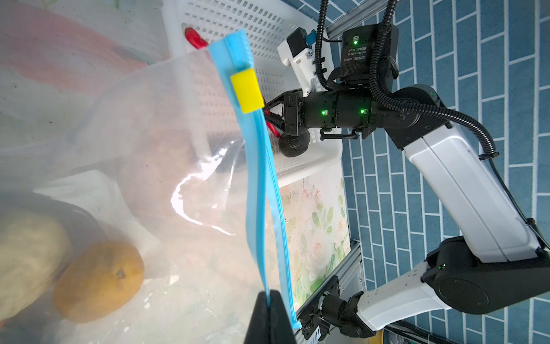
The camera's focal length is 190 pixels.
nearer of the spot at pixel <477, 238> and the spot at pixel <68, 262>: the spot at pixel <68, 262>
the spot at pixel <222, 262> z-depth: 34.8 centimeters
the spot at pixel <68, 262> → the spot at pixel <477, 238> length: 49.4 centimeters
farther target (the spot at pixel <45, 287>, the spot at pixel <97, 50>): the spot at pixel <97, 50>
the spot at pixel <63, 67> → the spot at pixel <103, 322> length: 28.0 centimeters
depth at the spot at pixel <103, 322>: 23.2 centimeters
